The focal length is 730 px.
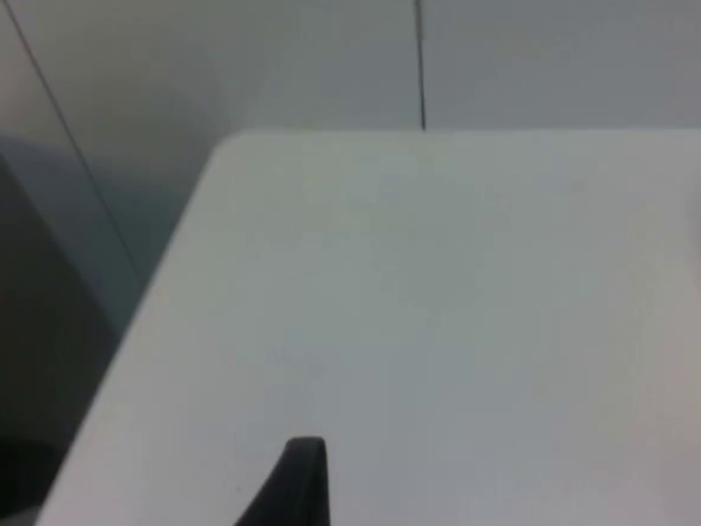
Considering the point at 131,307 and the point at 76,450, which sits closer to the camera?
the point at 76,450

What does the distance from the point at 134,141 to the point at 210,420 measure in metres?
0.412

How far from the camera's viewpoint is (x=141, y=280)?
1.013 metres

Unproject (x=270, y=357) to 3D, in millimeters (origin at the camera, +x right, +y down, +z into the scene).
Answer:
(-62, 73, 560)

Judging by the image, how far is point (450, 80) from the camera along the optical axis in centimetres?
70.2

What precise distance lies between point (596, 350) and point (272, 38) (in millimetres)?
406

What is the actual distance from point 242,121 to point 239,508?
0.436 meters

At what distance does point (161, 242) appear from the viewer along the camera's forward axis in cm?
94.6

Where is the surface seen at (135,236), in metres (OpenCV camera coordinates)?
(-0.278, -0.034, 0.948)

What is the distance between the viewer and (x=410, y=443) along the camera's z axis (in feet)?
1.620

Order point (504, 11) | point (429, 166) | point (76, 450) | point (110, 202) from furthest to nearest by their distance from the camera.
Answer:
point (110, 202)
point (429, 166)
point (504, 11)
point (76, 450)

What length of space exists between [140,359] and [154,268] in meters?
0.433

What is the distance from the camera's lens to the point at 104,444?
518 mm

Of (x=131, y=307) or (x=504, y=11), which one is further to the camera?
(x=131, y=307)

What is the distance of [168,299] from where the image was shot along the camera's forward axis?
61.6 cm

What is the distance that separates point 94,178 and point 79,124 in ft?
0.262

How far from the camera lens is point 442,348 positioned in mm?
548

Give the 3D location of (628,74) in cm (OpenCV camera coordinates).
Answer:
(25.0, -16.9, 67.0)

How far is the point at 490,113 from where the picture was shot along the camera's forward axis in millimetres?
724

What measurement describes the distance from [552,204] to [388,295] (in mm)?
177

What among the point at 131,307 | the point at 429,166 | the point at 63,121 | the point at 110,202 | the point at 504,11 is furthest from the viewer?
the point at 131,307

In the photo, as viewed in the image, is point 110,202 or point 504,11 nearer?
point 504,11

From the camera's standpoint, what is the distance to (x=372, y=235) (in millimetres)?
647
